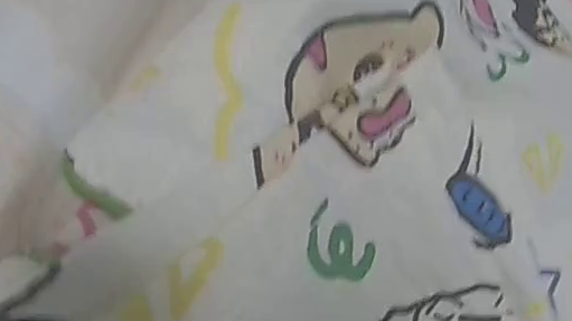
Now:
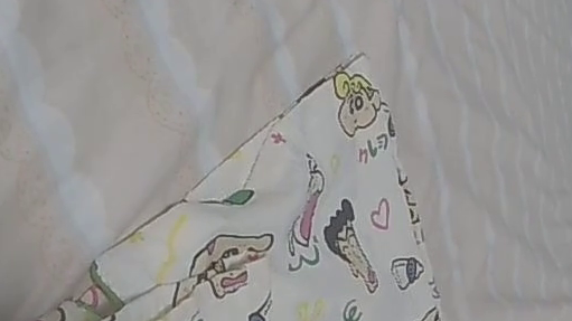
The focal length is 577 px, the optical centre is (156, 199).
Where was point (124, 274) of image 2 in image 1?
[138, 155]
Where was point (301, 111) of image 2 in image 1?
out of view
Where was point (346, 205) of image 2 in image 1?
out of view
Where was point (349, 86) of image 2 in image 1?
out of view
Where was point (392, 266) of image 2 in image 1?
out of view
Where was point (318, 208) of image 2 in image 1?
out of view
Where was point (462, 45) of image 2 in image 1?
out of view
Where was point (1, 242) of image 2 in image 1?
out of view
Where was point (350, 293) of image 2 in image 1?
out of view
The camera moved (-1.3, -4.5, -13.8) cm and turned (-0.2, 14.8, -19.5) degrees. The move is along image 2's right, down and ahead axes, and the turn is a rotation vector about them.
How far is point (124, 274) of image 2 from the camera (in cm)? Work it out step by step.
Same point in image 1: (138, 155)
Lens distortion: small
Without the rotation = (138, 155) rotated by (0.2, -14.8, 19.5) degrees = (4, 122)
Disparity in y = 122 - 274 = -152 px
Pixels from centre = 122 - 199 = -77 px
Depth = (focal length * move down - pixels from centre * move ahead) / disparity = (577 * (-4.5) - (-77) * (-13.8)) / (-152) = (-2596.5 - 1062.6) / (-152) = -3659.1 / (-152) = 24.1 cm
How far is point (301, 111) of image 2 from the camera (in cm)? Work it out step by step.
Same point in image 1: out of view, so can't triangulate
Estimated depth ≈ 31.8 cm
